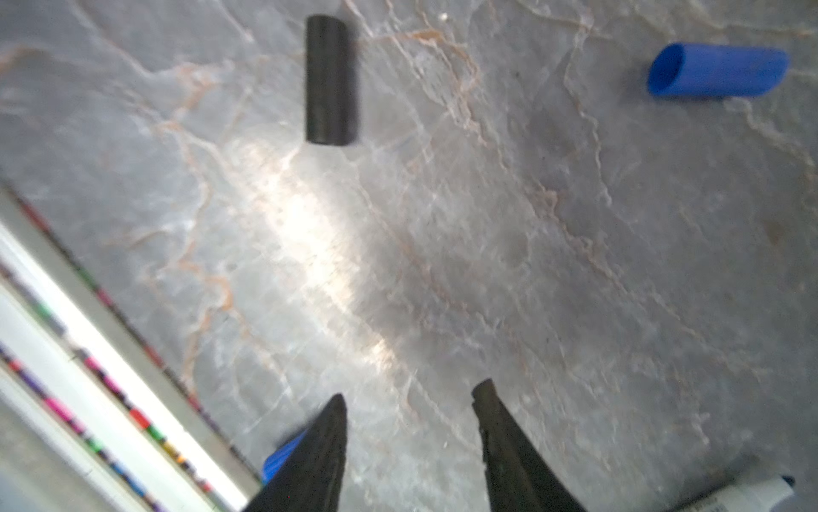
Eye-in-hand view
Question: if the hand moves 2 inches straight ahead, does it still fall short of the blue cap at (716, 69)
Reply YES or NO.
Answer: NO.

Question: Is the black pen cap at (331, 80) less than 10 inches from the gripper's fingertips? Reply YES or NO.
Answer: YES.

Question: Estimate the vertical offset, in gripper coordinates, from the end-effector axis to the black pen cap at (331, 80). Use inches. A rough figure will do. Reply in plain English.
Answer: You'd move 4 inches up.

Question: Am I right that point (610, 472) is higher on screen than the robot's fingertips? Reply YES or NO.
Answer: NO.

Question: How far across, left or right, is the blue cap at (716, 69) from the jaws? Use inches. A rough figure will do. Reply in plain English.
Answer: It's 4 inches right.

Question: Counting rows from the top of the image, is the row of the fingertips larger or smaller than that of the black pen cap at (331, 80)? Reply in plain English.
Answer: The row number is larger for the fingertips.

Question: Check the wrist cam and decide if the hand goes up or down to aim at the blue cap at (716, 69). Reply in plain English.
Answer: Up, in the image.

